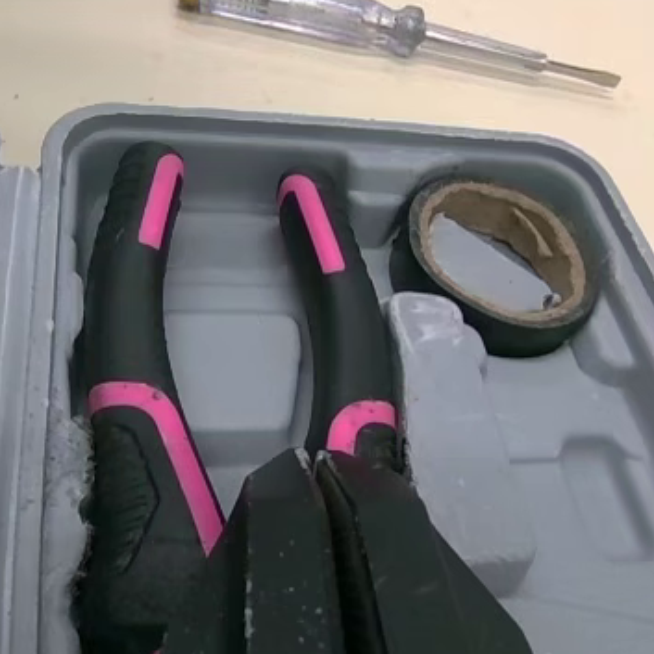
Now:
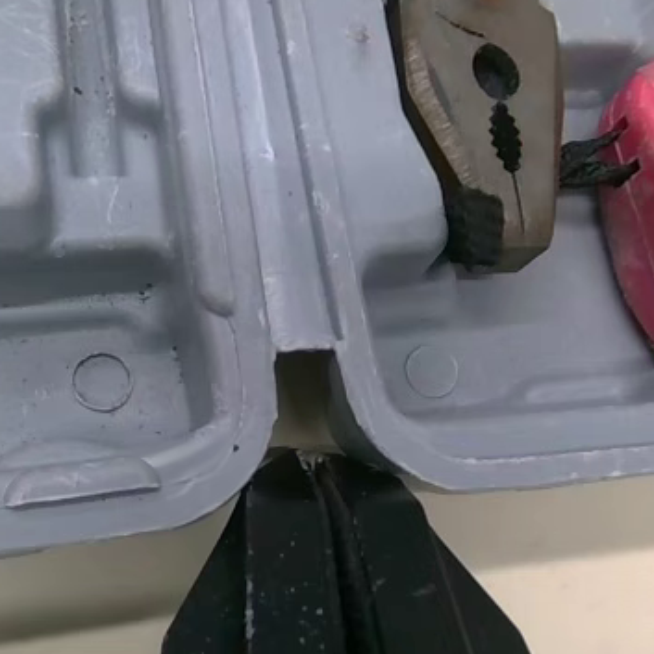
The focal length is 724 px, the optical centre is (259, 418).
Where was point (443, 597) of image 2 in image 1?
on the gripper
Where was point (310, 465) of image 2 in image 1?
on the gripper
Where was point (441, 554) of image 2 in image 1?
on the gripper
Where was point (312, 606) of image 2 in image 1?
on the gripper
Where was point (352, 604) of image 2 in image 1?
on the gripper
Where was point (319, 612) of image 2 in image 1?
on the gripper
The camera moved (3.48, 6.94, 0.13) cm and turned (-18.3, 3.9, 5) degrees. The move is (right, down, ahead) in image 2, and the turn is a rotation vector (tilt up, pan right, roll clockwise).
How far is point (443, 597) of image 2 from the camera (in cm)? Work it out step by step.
Same point in image 1: it moves with the camera, so can't triangulate
Depth by eye ≈ 6.5 cm
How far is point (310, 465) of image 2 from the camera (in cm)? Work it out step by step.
Same point in image 1: it moves with the camera, so can't triangulate
Depth by eye ≈ 8.8 cm
